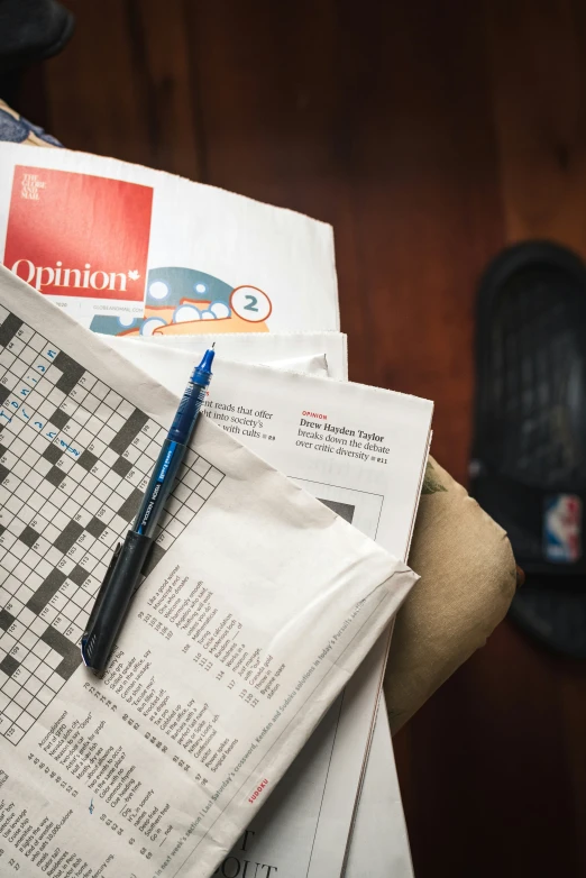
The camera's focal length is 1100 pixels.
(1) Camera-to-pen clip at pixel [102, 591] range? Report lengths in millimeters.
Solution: 448 mm
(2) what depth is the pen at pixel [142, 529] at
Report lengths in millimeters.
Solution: 447 mm
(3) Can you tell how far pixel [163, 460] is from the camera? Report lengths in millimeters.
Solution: 450 mm
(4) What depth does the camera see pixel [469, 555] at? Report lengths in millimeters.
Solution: 478 mm
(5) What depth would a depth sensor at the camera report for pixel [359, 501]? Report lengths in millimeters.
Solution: 467 mm
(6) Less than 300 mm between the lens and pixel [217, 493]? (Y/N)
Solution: N
